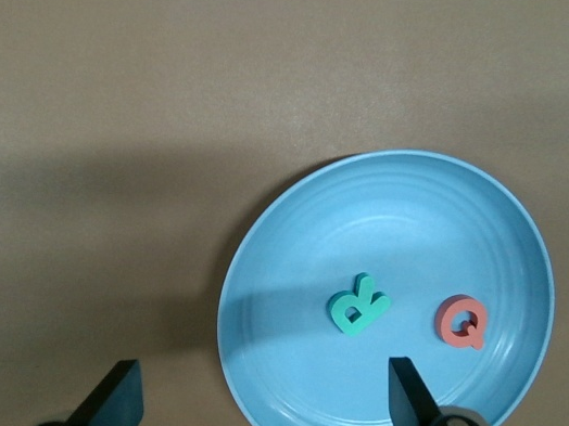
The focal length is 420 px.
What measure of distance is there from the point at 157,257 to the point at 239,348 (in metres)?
0.070

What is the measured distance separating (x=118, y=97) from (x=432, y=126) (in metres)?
0.178

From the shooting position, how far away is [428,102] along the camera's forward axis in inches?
9.60

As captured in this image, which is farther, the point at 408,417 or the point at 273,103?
the point at 273,103

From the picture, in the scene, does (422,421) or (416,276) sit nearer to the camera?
(422,421)

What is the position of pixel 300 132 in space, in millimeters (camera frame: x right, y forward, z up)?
(9, 239, 46)

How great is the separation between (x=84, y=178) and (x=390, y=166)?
0.169 meters

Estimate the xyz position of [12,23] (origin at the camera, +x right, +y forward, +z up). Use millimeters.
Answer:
(-140, 217, 98)

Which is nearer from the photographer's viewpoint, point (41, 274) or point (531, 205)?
point (41, 274)

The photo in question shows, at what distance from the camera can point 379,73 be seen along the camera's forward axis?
0.239 metres

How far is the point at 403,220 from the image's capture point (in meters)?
0.248

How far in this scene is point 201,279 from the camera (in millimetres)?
246

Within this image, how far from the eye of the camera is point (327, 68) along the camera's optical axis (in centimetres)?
23.5

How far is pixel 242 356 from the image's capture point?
0.239 meters

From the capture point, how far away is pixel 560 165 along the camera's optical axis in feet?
0.845

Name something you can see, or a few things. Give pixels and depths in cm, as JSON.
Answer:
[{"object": "blue plate", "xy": [411, 231], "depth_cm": 24.9}]

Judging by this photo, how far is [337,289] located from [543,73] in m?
0.181

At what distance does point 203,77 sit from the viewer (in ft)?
0.754
